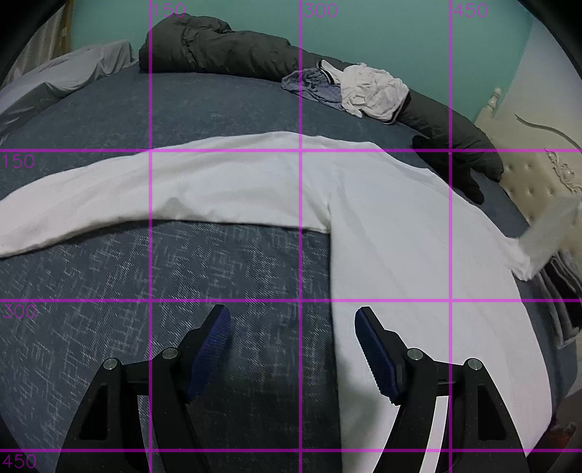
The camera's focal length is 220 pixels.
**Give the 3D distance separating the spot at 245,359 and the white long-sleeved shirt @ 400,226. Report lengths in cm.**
approximately 23.9 cm

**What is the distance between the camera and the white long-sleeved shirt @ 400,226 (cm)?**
approximately 26.5 cm

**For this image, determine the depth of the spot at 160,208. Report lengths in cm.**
approximately 16.0 cm

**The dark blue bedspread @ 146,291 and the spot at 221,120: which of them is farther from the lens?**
the spot at 221,120

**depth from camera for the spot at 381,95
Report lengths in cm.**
approximately 62.7 cm

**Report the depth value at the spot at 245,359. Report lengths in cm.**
approximately 13.1 cm

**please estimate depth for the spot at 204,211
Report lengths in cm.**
approximately 17.9 cm

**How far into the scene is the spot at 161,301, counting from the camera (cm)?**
approximately 13.4 cm

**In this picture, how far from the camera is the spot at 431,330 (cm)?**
approximately 18.0 cm

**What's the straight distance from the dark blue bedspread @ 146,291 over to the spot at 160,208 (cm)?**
approximately 6.9 cm

